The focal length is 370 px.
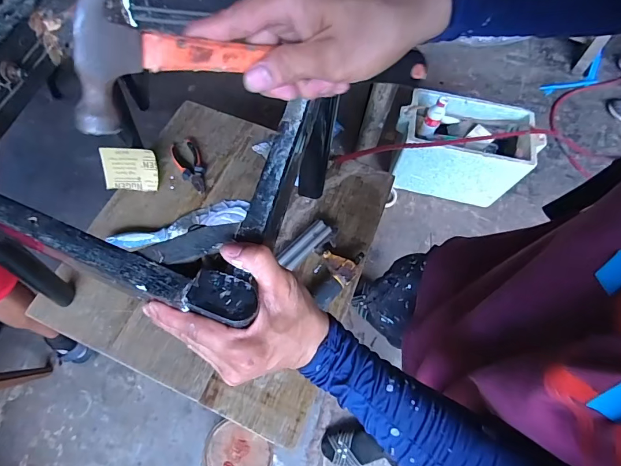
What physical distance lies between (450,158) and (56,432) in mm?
1443

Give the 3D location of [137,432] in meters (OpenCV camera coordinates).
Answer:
(-0.487, 0.560, 1.005)

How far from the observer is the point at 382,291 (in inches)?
31.19

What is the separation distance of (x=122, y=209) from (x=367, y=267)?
83.5cm

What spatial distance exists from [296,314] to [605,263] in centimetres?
21.1

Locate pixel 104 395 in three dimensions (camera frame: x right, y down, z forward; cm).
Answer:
(-60.2, 47.5, 103.8)

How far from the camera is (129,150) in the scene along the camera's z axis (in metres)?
0.758

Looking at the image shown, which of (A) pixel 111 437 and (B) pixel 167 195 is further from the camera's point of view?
(A) pixel 111 437

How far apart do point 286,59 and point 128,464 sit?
1.138 metres

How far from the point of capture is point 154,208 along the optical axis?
786 mm

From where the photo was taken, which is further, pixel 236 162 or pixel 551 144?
pixel 551 144

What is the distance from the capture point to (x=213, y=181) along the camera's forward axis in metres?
0.826

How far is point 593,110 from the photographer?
1.732m

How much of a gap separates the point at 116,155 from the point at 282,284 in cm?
64.5

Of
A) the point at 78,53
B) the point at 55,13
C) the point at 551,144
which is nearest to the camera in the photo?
the point at 78,53

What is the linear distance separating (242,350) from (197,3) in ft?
1.416

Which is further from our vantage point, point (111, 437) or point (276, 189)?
point (111, 437)

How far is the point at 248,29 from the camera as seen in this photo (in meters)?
0.244

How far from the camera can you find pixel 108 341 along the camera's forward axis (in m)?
0.651

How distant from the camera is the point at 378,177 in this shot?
0.869m

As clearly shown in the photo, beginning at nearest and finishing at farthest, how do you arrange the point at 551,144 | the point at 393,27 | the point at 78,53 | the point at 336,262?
the point at 78,53, the point at 393,27, the point at 336,262, the point at 551,144

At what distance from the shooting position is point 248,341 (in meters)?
0.280

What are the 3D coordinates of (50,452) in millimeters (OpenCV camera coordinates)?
(-716, 606, 965)
